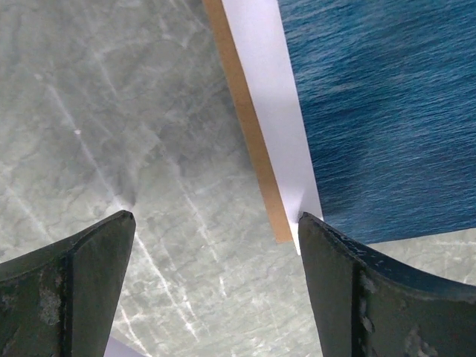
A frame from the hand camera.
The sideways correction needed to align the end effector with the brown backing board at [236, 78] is 0.9 cm right.
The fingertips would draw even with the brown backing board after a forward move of 2.4 cm.
